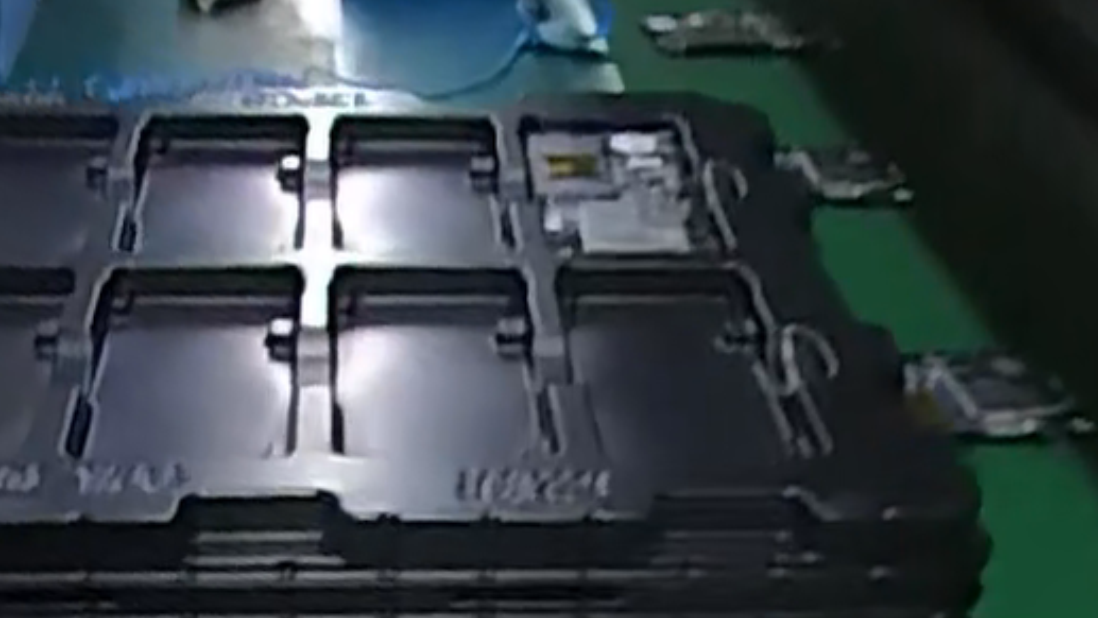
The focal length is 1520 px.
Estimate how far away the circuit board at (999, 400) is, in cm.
63.8
